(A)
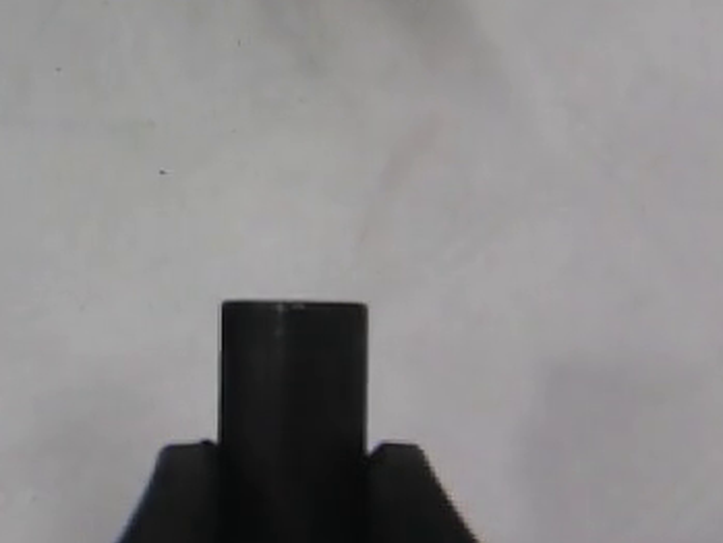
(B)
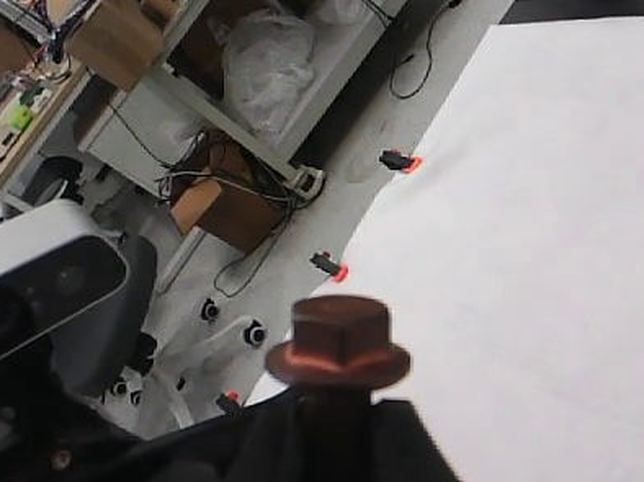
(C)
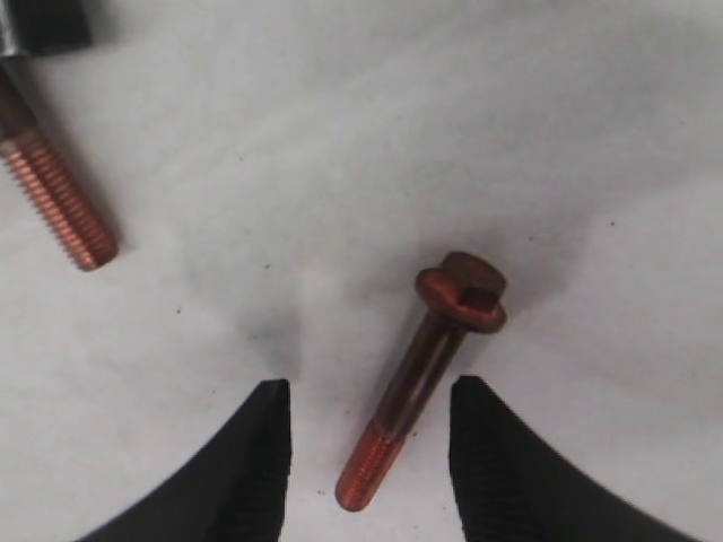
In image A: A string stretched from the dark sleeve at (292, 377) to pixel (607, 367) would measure 11.2in.
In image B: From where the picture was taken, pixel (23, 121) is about 113.8in away.
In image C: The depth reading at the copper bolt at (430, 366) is 5.0in.
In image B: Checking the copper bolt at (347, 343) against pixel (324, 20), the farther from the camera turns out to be pixel (324, 20).
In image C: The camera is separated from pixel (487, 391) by 4.2in.
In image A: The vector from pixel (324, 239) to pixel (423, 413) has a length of 2.8in.
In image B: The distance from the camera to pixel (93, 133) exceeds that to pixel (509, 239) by 79.1in.
